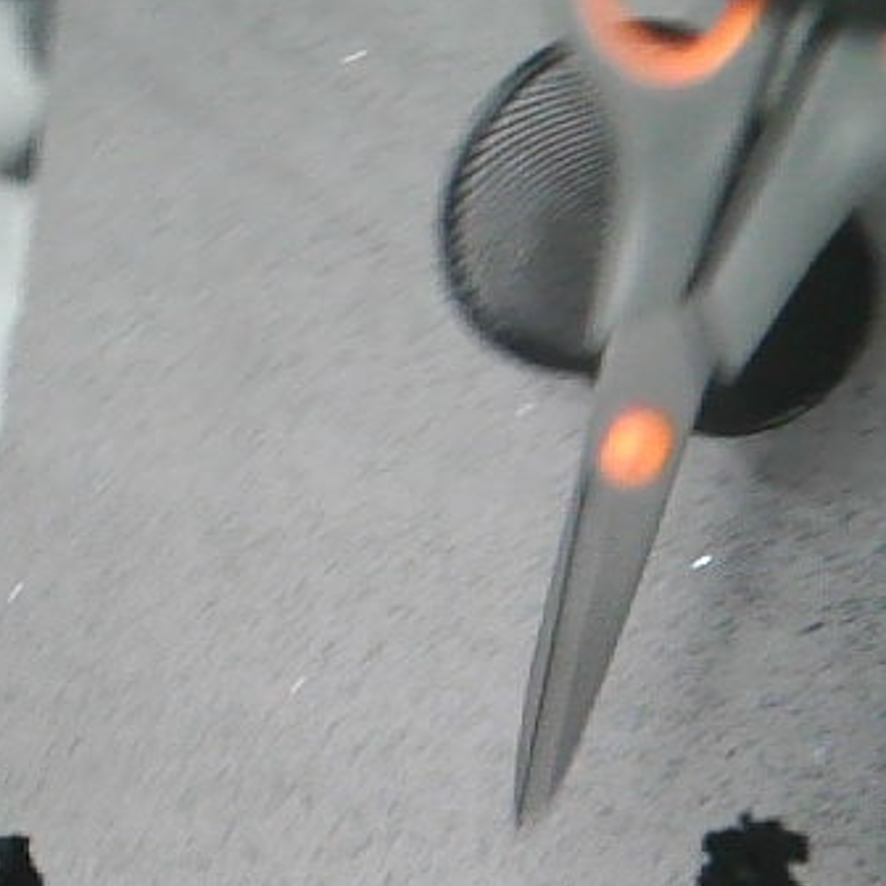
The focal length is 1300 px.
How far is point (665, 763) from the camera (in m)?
0.390
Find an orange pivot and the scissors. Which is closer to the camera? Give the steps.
Orange pivot: pixel (639, 446), depth ≈ 20.5 cm
Scissors: pixel (755, 125), depth ≈ 18.1 cm
Depths: 18.1 < 20.5
Closer: scissors
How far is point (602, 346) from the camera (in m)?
0.206
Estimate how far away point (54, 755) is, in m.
0.551
